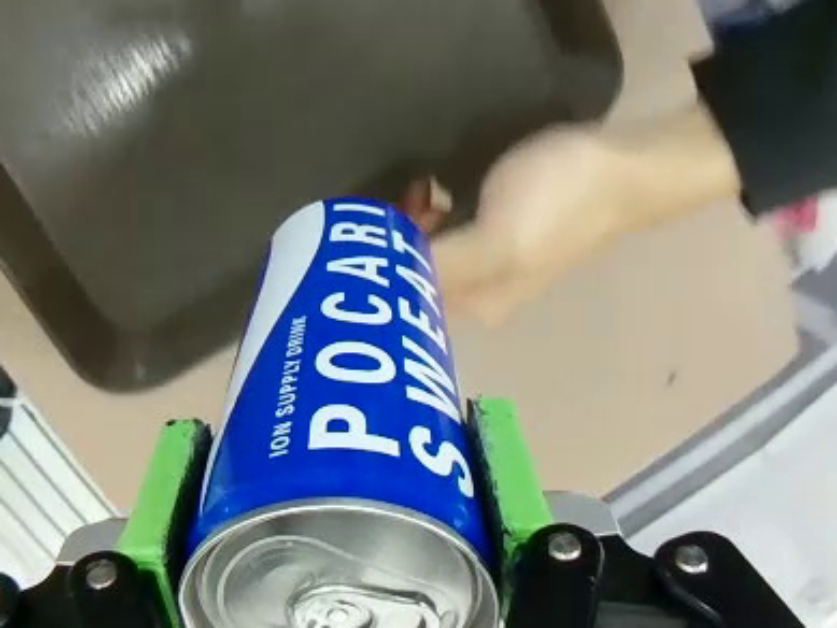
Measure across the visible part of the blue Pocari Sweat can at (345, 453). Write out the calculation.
Actual size ≈ 4.2 cm
Edge pixels: (210, 465), (467, 443)
Size in pixels = √((467 − 210)² + (465 − 443)²) = 258 px
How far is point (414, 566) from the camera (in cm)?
10.8
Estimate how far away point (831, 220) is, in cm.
165.8
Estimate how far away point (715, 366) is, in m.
0.669
